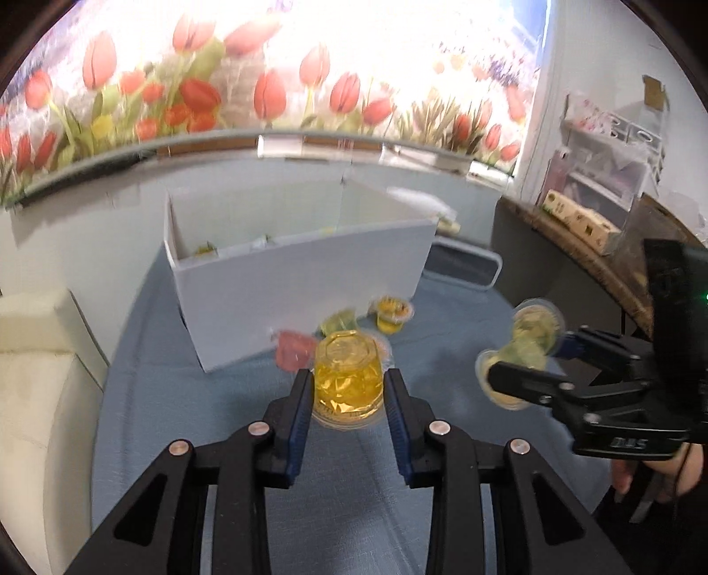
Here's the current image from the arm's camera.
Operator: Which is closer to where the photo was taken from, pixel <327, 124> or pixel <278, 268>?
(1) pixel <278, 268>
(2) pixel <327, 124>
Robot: (1)
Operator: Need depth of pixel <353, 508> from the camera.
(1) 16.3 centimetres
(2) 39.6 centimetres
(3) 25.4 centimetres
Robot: (1)
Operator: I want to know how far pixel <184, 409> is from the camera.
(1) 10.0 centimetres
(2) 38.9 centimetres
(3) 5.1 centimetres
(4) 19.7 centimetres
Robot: (4)
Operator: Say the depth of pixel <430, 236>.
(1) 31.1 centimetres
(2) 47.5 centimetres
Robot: (1)
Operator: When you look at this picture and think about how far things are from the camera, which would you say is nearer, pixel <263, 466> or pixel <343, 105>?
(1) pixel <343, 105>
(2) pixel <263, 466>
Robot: (2)
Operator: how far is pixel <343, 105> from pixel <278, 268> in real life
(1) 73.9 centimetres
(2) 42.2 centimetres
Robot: (2)
